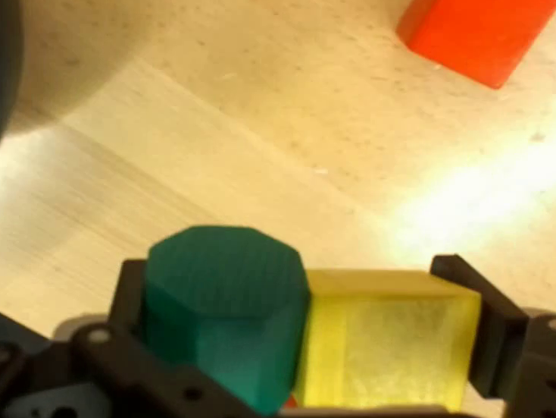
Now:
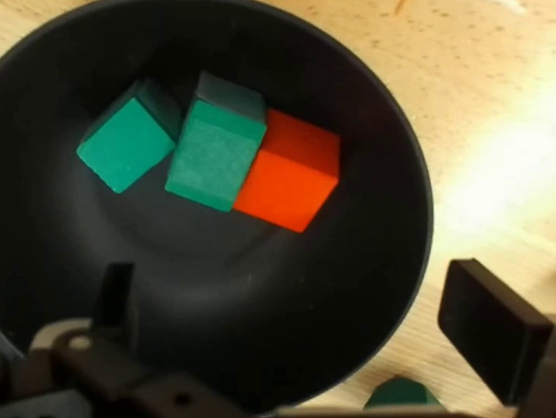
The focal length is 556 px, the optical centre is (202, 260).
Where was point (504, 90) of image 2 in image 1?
out of view
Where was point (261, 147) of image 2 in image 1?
out of view
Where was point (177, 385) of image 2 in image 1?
on the gripper
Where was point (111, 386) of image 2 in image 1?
on the gripper
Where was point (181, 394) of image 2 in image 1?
on the gripper
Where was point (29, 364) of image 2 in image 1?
on the gripper
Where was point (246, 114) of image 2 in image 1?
out of view
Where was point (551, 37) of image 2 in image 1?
out of view
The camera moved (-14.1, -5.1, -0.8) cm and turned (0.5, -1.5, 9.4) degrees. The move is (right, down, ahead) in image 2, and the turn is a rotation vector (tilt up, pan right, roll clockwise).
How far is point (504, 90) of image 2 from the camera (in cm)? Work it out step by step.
Match in image 1: out of view, so can't triangulate
Estimated depth ≈ 22.6 cm
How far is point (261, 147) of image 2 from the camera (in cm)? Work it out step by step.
Match in image 1: out of view, so can't triangulate
Estimated depth ≈ 20.1 cm
